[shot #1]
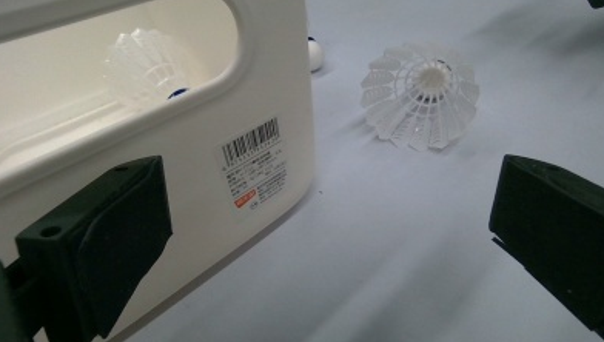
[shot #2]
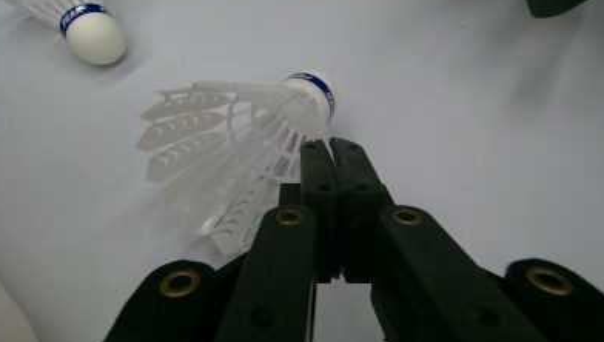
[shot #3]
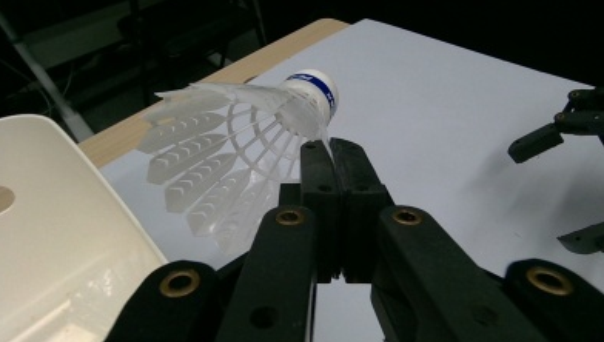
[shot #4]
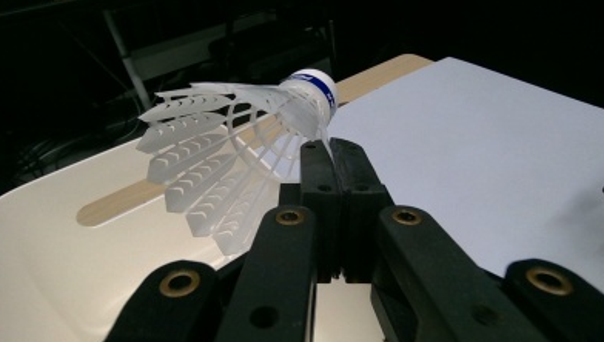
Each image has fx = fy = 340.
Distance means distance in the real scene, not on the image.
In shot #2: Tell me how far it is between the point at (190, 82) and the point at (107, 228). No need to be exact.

Roughly 3in.

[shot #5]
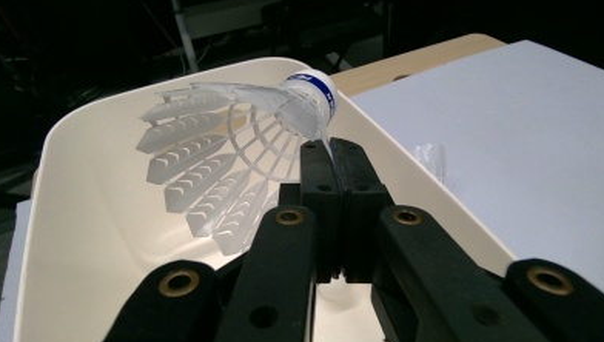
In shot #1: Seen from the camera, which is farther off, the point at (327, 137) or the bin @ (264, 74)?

The point at (327, 137) is further.

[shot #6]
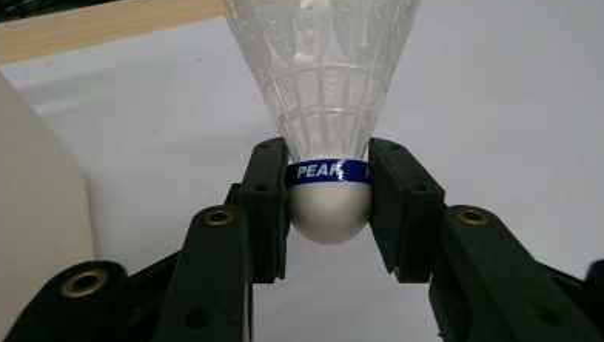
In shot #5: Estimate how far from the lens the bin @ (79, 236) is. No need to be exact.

Approximately 8in.

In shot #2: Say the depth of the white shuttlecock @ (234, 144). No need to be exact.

Depth: 6in.

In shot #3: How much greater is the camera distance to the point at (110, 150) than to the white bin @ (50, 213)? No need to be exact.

Roughly 7in farther from the camera.

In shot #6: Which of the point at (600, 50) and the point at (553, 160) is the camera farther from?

The point at (600, 50) sits farther back.

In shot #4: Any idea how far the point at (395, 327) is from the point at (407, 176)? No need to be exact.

Straight line: 14in.

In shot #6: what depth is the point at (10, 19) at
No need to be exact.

Estimated at 52in.

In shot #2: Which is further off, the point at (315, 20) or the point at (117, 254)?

That's the point at (315, 20).

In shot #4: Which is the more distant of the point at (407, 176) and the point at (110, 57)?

the point at (110, 57)

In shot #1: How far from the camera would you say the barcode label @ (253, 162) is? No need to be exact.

Estimated at 5in.

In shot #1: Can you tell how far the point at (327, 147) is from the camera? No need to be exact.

Around 8in.

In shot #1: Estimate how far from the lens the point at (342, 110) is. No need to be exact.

Approximately 10in.

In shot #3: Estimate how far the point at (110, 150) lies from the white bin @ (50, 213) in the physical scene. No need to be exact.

Straight line: 8in.

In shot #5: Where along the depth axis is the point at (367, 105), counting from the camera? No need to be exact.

18in from the camera.

